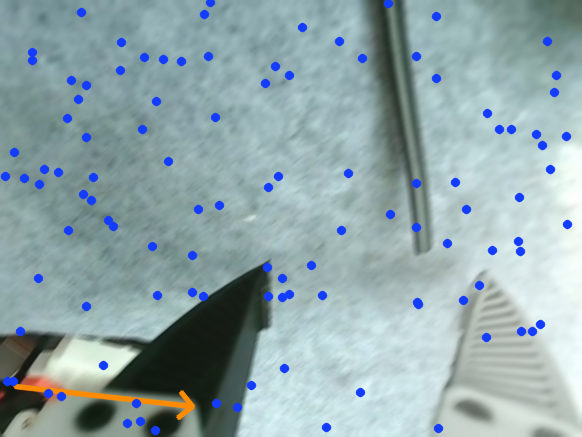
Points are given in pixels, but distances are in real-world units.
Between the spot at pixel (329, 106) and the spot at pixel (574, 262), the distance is 8.3 cm.
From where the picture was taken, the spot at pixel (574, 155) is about 9.7 cm away.
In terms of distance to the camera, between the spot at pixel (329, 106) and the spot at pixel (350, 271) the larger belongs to the spot at pixel (350, 271).
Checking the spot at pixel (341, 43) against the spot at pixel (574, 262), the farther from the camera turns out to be the spot at pixel (574, 262).
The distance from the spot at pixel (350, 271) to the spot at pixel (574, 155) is 7.1 cm.
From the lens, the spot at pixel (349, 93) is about 9.8 cm away.
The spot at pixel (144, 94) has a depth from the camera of 10.8 cm.
